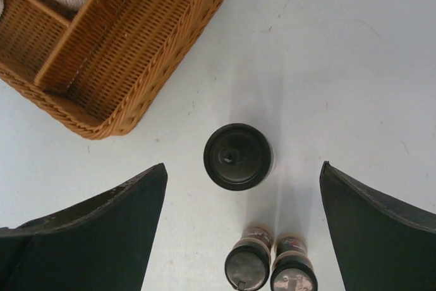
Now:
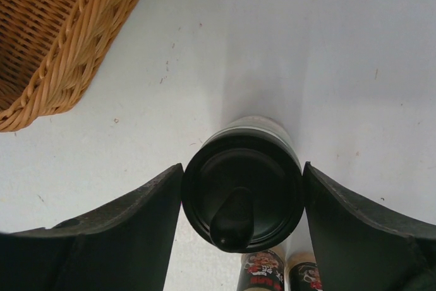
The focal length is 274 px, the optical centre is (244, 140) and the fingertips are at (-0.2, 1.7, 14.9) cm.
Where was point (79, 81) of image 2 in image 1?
[138, 113]
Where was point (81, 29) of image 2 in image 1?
[148, 80]
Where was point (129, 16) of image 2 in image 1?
[171, 75]
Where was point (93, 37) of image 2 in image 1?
[151, 86]
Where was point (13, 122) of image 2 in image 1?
[101, 133]
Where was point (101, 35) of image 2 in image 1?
[155, 85]
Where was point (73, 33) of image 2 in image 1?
[144, 82]
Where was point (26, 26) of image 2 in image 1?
[108, 82]
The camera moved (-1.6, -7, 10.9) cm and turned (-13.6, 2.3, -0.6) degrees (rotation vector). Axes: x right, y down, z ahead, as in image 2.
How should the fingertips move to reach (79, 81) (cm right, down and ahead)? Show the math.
In image 1: (138, 113)
Lens distortion: small
Corrected for the turn = (138, 113) rotated by (13.6, -2.3, 0.6) degrees = (119, 42)
Parallax in x = 119 - 79 = 40 px
Pixels from centre = 119 - 244 = -125 px
Depth = (focal length * move right - pixels from centre * move ahead) / parallax = (274 * (-1.6) - (-125) * 10.9) / 40 = (-438.4 - (-1362.5)) / 40 = 924.1 / 40 = 23.1 cm
Right of the camera ~ -14.2 cm
Down from the camera ~ -5.0 cm
From the fingertips = (right, down, depth) - fingertips = (-14.2, -5.0, 23.1) - (-0.2, 1.7, 14.9) = (-14.0, -6.7, 8.2) cm
Between the fingers? no
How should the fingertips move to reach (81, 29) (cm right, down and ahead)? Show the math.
In image 1: (148, 80)
Lens distortion: small
Corrected for the turn = (148, 80) rotated by (13.6, -2.3, 0.6) degrees = (127, 4)
Parallax in x = 127 - 81 = 46 px
Pixels from centre = 127 - 244 = -117 px
Depth = (focal length * move right - pixels from centre * move ahead) / parallax = (274 * (-1.6) - (-117) * 10.9) / 46 = (-438.4 - (-1275.3)) / 46 = 836.9 / 46 = 18.2 cm
Right of the camera ~ -11.0 cm
Down from the camera ~ -7.5 cm
From the fingertips = (right, down, depth) - fingertips = (-11.0, -7.5, 18.2) - (-0.2, 1.7, 14.9) = (-10.8, -9.2, 3.3) cm
Between the fingers? no
